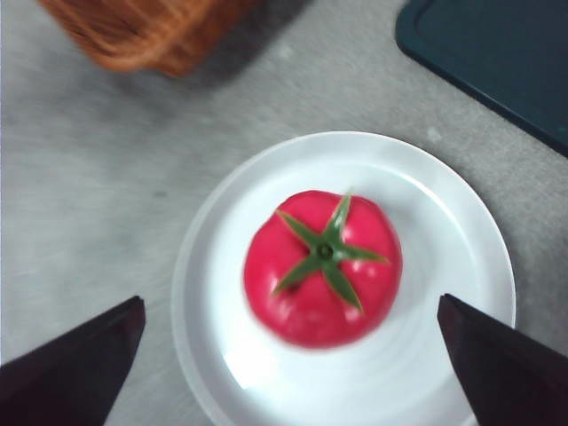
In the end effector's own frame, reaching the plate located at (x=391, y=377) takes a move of 2.1 inches right, 3.5 inches down and 2.5 inches forward.
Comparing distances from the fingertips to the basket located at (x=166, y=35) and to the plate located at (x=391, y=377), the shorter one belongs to the plate.
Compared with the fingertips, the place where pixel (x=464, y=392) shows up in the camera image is lower.
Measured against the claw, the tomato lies right.
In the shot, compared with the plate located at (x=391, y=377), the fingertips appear higher.
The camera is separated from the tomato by 7.0 inches.
